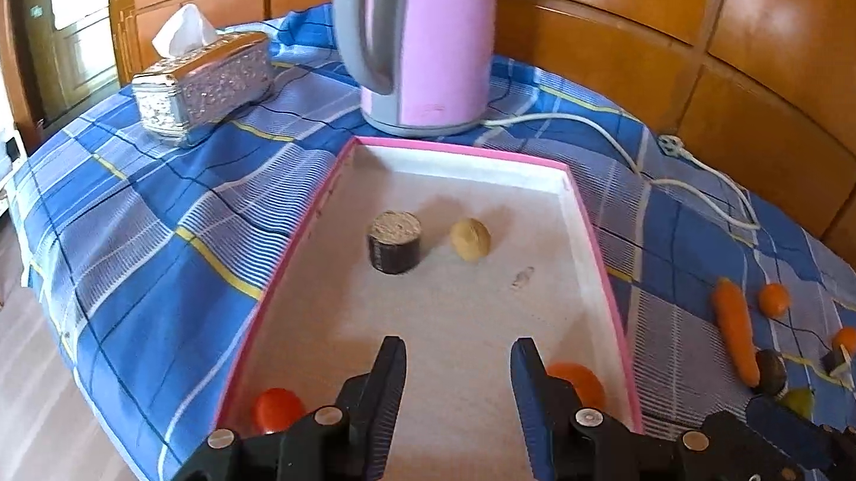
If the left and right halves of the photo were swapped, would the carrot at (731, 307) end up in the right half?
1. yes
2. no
2
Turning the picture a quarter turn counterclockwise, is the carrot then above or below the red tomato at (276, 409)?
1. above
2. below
1
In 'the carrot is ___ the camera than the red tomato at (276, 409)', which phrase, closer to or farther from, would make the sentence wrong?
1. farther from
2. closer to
2
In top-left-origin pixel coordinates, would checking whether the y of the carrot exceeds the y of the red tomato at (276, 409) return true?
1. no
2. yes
1
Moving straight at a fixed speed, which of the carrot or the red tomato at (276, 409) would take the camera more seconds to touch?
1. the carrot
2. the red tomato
1
